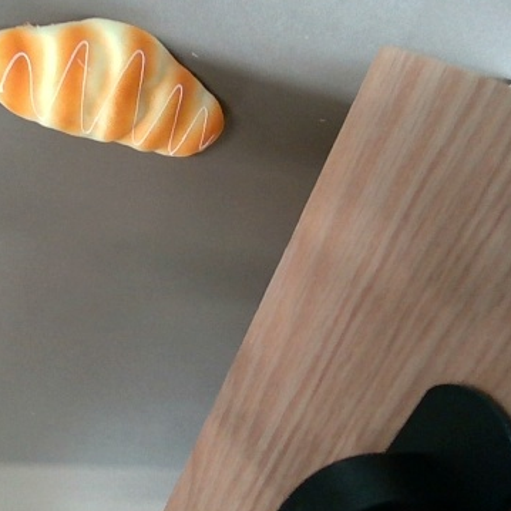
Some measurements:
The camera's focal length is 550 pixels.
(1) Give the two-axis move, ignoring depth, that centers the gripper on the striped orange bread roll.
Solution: 0.028 m left and 0.135 m up
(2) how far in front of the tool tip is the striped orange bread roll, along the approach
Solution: ~0.135 m
